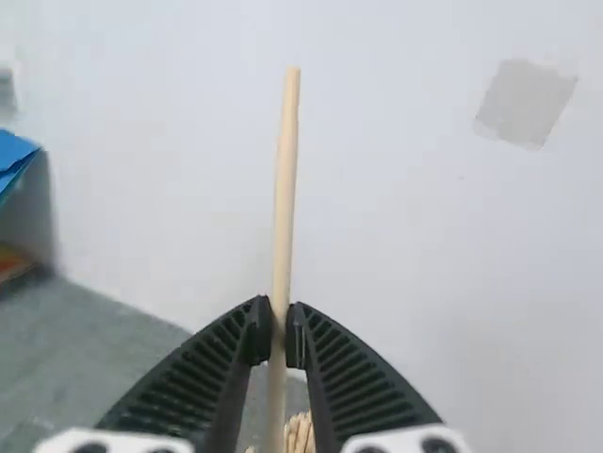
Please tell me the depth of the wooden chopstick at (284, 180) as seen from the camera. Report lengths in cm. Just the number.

12.4

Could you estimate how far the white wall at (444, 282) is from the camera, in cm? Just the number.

41.7

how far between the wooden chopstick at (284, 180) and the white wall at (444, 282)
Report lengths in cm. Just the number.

33.1

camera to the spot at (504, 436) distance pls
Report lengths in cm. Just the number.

46.9

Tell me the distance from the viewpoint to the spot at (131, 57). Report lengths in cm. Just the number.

44.0

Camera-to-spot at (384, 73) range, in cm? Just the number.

35.4

